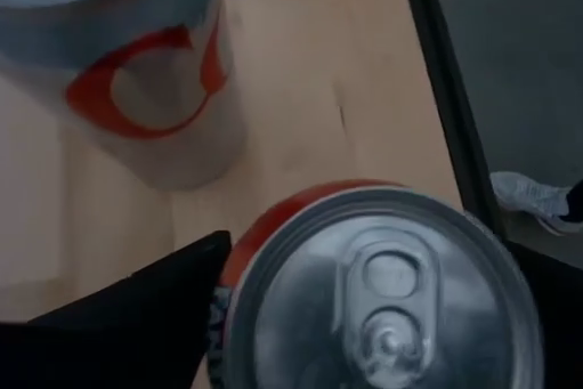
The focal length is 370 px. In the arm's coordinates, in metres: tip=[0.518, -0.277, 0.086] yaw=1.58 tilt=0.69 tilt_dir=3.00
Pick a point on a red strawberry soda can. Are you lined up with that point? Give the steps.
Red strawberry soda can: at (377, 286)
Where the gripper would land if lowered straight down: (356, 251)
Gap right in the image: about -0.004 m
Gap up in the image: about -0.013 m
Image right, in the arm's axes = (cos(yaw), sin(yaw)) = (cos(1.58), sin(1.58)) = (-0.009, 1.000)
Image up, in the arm's axes = (-sin(yaw), cos(yaw)) = (-1.000, -0.009)
Move = gap right * image right + gap up * image up = -0.004 * (-0.009, 1.000) + (-0.013) * (-1.000, -0.009) = (0.013, -0.004) m
Goal = tip + move = (0.518, -0.277) + (0.013, -0.004) = (0.531, -0.281) m
Length of the move = sqrt(0.013^2 + (-0.004)^2) = 0.014 m
Lined up (within 0.02 m)? 0.014 < 0.02, so yes
